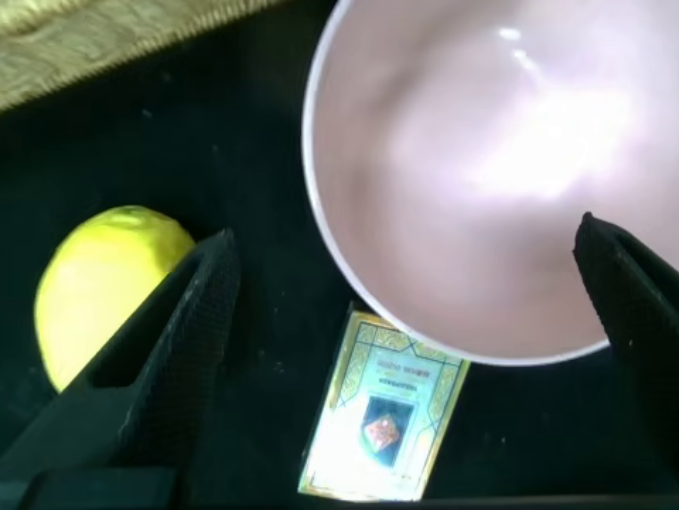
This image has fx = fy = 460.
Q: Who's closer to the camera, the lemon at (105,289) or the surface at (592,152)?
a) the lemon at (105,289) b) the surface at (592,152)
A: a
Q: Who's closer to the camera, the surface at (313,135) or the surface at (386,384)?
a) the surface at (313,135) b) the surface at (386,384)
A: a
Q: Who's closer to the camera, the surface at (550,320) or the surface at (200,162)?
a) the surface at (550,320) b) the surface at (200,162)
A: a
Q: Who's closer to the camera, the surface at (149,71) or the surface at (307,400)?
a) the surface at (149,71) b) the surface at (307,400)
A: a
